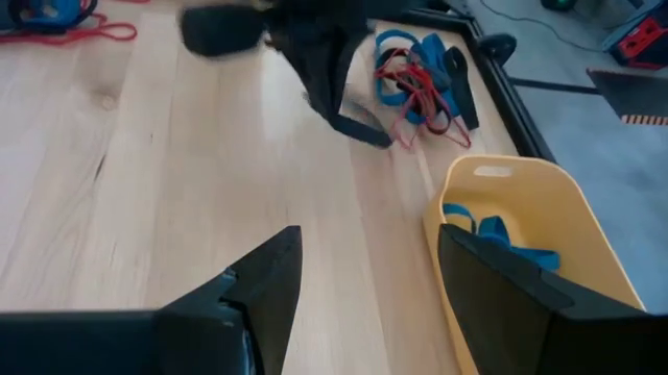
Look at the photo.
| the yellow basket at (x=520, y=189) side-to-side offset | Right 18 centimetres |
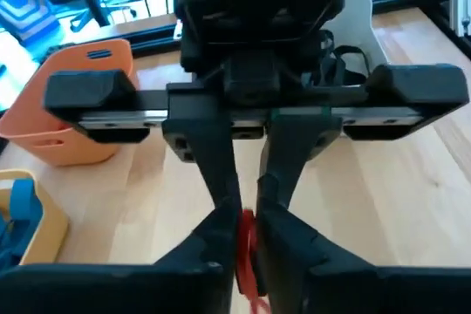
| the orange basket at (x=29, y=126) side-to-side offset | Left 29 centimetres |
